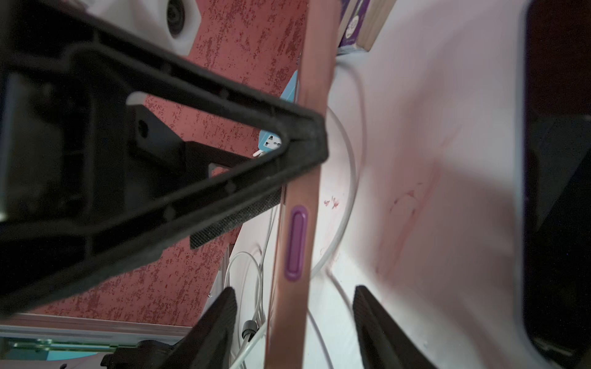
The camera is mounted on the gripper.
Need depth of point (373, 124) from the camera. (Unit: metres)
Estimated at 0.177 metres.
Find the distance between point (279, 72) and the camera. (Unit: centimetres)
Estimated at 52.0 centimetres.
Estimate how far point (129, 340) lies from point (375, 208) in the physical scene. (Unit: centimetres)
Looks like 75.0 centimetres.
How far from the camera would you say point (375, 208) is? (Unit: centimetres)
15.1 centimetres or so.
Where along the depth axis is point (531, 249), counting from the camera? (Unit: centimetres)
Close to 7.2 centimetres.
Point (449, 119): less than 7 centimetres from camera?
no
